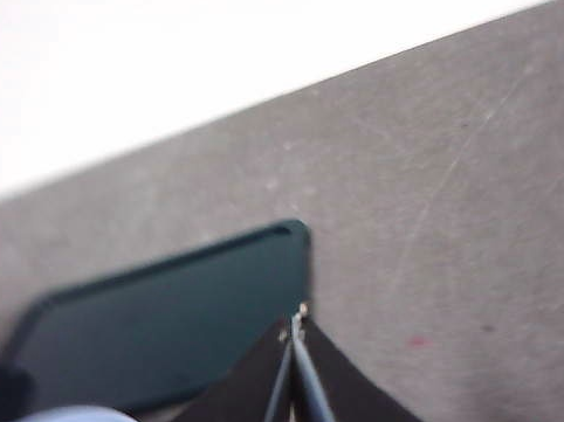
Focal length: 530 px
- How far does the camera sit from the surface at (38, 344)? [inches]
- 16.5 in.
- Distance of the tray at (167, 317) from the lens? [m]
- 0.382 m.
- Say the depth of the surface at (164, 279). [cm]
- 42.8 cm.
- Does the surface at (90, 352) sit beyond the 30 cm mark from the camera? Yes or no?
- Yes.
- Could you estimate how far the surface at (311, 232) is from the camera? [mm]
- 416 mm.
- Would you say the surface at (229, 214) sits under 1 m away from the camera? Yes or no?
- Yes.
